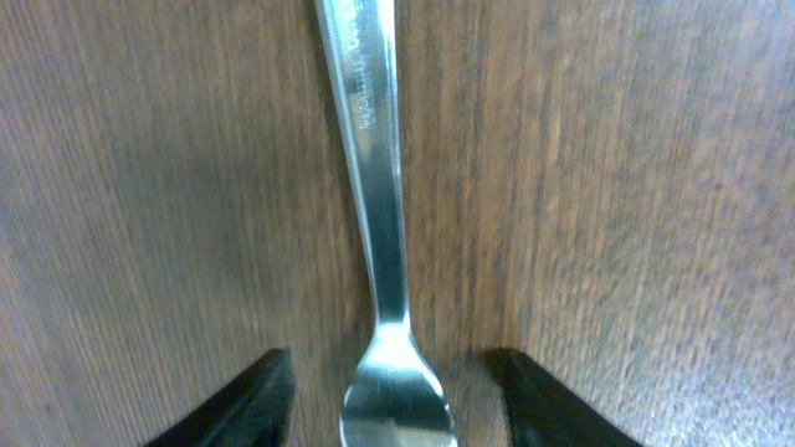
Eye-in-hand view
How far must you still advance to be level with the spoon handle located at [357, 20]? 0.4 in
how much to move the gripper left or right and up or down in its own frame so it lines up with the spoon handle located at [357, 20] left by 0.3 in and up by 2.9 in
